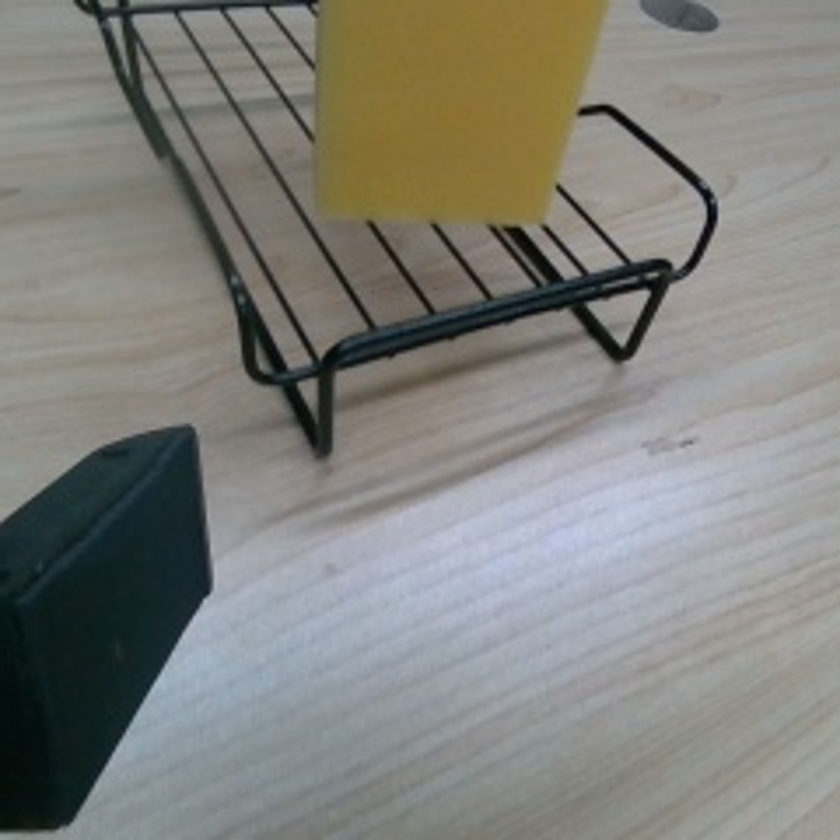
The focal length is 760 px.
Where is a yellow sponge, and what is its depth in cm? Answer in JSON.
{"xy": [446, 75], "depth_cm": 19.1}
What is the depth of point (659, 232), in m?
0.305
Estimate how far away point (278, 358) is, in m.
0.225
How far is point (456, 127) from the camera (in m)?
0.202
